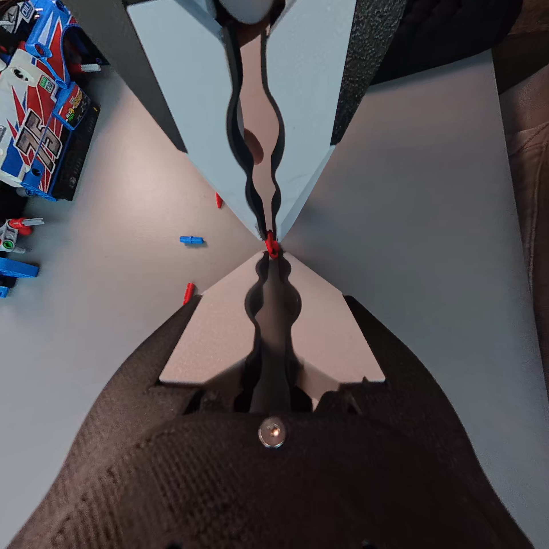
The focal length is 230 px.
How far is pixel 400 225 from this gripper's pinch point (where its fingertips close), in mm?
86

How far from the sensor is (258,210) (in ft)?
0.397

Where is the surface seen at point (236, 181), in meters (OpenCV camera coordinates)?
(-0.017, -0.042, 0.104)

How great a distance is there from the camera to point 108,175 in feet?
0.623

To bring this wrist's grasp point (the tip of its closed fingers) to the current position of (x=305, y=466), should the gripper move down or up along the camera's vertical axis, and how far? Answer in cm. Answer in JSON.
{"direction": "down", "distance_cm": 5.2}

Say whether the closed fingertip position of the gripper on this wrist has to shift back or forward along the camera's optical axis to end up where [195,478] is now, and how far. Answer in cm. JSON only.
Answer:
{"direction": "back", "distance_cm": 10.9}

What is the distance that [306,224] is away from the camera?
6.33 inches

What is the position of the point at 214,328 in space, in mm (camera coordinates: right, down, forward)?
(-21, 19, 80)

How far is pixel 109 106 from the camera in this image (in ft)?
0.692

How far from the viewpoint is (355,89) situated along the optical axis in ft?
0.252

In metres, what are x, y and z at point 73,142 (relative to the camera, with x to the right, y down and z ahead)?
(-0.171, -0.112, 0.196)

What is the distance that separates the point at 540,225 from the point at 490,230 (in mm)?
27

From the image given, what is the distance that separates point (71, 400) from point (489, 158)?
31.9cm

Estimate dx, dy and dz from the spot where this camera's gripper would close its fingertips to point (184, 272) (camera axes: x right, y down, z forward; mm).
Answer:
(-63, 13, 8)

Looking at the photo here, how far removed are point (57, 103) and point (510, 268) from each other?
34.5cm

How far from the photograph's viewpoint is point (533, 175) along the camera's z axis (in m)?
0.153

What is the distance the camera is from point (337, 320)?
8.4 cm

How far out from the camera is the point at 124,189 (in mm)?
184

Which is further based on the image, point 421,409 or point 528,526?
point 528,526

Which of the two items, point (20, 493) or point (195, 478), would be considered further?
point (20, 493)

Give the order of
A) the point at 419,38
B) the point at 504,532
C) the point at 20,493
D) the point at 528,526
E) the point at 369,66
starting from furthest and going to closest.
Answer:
1. the point at 419,38
2. the point at 20,493
3. the point at 528,526
4. the point at 369,66
5. the point at 504,532

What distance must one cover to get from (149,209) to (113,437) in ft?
0.537

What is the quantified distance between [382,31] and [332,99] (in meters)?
0.020

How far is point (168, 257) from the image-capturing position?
0.541 ft

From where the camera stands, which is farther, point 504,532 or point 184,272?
point 184,272

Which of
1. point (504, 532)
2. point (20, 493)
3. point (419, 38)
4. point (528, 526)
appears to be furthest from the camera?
point (419, 38)

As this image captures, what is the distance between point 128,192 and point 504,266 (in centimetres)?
26.6
